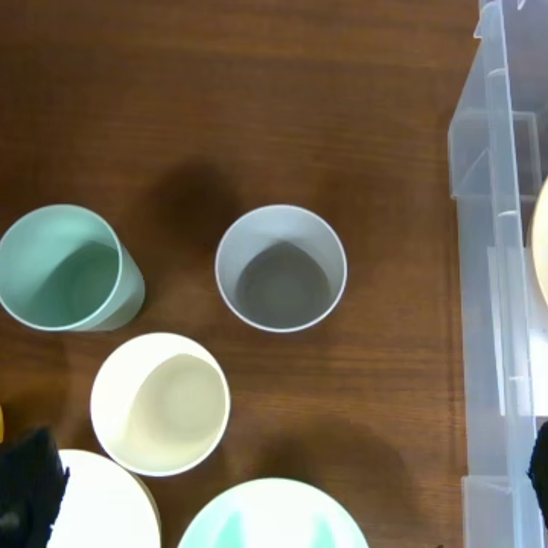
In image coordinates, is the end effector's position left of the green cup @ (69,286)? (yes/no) No
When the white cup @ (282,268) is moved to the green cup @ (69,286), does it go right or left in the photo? Left
